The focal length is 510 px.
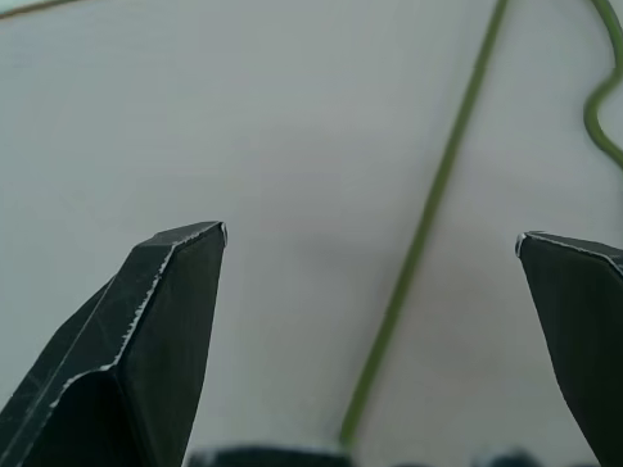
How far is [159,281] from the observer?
6.9cm

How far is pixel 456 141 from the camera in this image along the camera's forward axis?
0.16 metres

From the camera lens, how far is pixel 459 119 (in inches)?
6.61

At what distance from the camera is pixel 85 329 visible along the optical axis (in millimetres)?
63

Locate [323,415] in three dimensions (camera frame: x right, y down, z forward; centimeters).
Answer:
(0.3, 4.4, 12.6)

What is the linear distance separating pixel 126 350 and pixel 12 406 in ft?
0.04

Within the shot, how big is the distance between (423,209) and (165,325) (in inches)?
3.97

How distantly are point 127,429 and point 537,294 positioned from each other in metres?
0.07

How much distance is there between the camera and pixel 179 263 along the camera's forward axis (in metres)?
0.07

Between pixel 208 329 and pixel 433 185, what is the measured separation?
0.302 ft

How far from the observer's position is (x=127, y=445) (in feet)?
0.21

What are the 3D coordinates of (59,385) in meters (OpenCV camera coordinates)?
(-0.028, 0.017, 0.058)

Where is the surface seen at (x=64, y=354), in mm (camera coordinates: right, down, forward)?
(-29, 14, 61)

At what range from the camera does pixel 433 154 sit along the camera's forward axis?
0.530 feet

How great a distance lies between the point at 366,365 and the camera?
0.432 ft

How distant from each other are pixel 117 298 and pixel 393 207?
0.329ft

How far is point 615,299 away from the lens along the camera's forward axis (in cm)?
7.0
